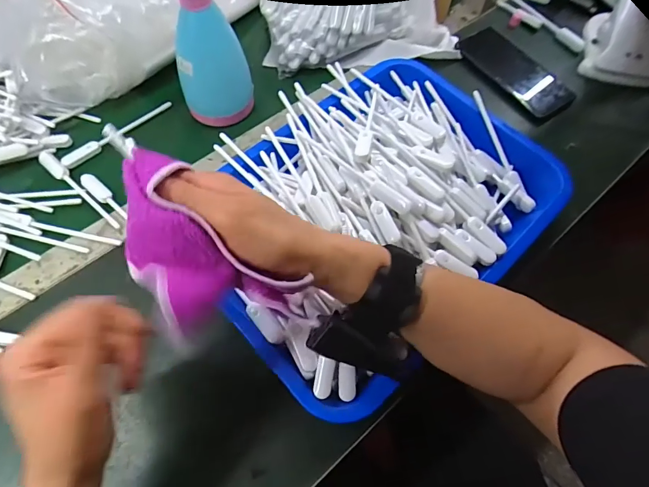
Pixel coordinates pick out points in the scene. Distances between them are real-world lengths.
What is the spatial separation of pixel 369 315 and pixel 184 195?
0.150 metres

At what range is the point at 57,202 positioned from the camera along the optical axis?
440 mm

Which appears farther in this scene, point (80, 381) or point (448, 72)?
point (448, 72)

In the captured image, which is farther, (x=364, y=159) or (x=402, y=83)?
(x=402, y=83)

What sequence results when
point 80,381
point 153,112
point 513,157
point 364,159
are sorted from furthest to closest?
1. point 153,112
2. point 513,157
3. point 364,159
4. point 80,381

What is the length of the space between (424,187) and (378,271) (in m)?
0.141

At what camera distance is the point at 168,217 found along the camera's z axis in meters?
0.244

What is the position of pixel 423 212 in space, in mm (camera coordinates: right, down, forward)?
(93, -29, 379)

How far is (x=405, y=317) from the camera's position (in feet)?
0.950

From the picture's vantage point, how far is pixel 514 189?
1.369ft

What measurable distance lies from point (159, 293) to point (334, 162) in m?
0.227

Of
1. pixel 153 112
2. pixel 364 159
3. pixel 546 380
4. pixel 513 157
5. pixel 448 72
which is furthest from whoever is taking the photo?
pixel 448 72

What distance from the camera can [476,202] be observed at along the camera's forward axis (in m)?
0.399

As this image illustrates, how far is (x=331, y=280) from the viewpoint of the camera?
0.281 metres

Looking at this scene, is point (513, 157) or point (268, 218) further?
point (513, 157)

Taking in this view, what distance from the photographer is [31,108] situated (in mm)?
470

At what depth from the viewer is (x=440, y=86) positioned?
478 mm

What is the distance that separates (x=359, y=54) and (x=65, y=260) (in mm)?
435

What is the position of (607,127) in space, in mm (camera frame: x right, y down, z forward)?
(365, -150, 518)

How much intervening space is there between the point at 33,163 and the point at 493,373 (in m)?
0.539

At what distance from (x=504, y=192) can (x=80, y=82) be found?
0.508m

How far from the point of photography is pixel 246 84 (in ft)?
1.604

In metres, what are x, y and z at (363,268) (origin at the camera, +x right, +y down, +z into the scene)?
(0.027, 0.017, 0.278)
